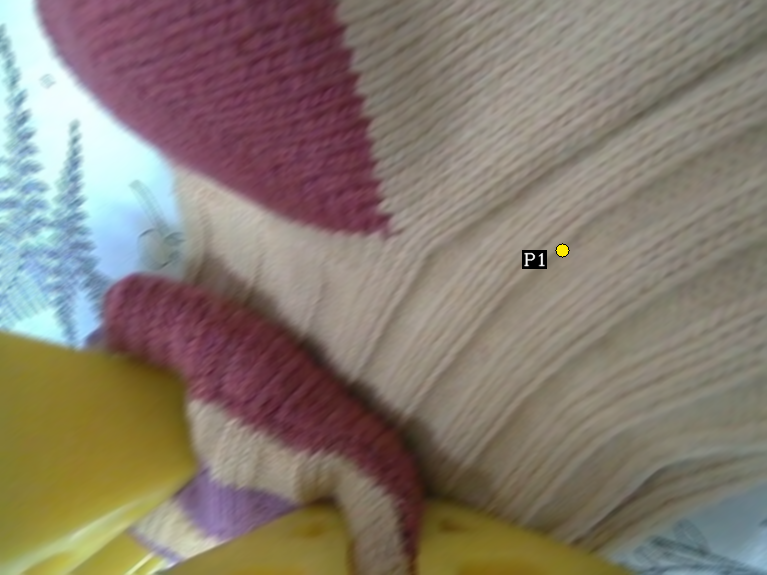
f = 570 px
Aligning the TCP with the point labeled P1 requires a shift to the right.
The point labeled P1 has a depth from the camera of 7.0 cm.
